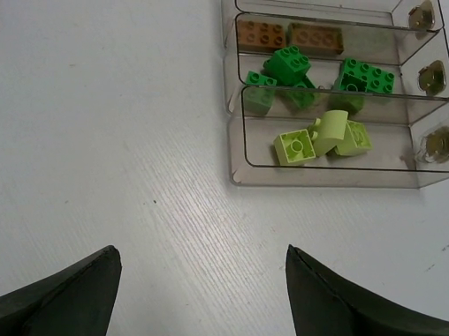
Could you work out how far sideways the hand must move to line up with the orange-brown lego at 258,37?
1) right: 51 mm 2) left: 51 mm
=> 1)
How far are the gripper fingertips from the bright green lego at 293,145?
1) 592 mm 2) 915 mm 3) 248 mm 4) 383 mm
=> 3)
How far does the orange-brown lego at 258,37 lie from the point of view of this shot?
1) 388 mm 2) 656 mm
=> 1)
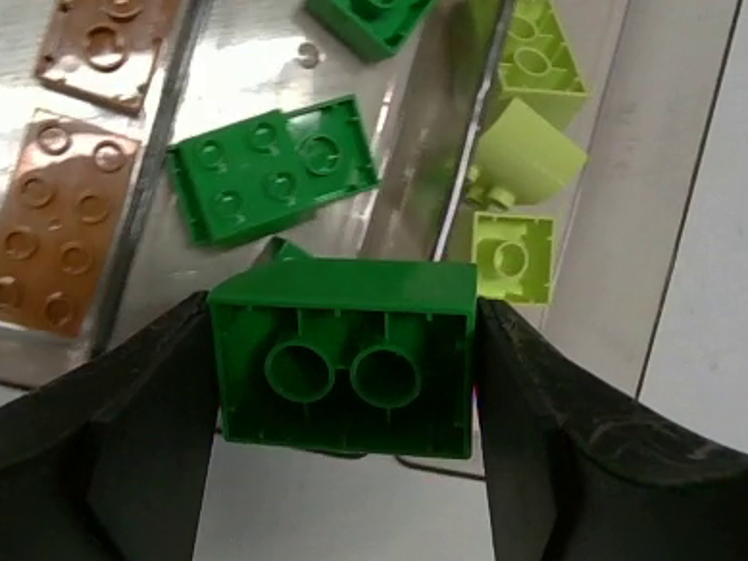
Could you work out how far sideways the hand must move to line up with the orange-brown lego at 114,12?
1) right: 73 mm 2) left: 73 mm
=> 2)
How far does the orange-brown lego at 114,12 lie from the point of view of this shot?
1) 385 mm 2) 224 mm
=> 2)
